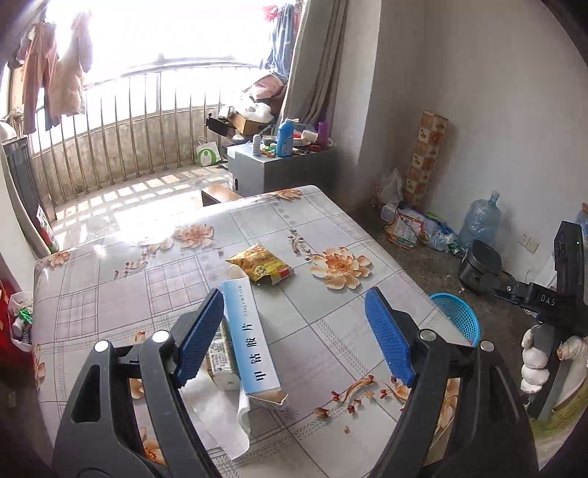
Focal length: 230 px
From where this photo was taken, how far away is the cluttered cabinet at pixel x=279, y=165?
Answer: Roughly 41.7 in.
Estimate the camera's range to the white tissue at pixel x=220, y=415.
Answer: I'd say 6.6 in.
Okay, the cooker at pixel x=480, y=264 versus the yellow snack packet at pixel x=261, y=264: which one's closer to the camera?
Answer: the yellow snack packet
camera distance: pixel x=267, y=313 less than pixel x=176, y=98?
Answer: yep
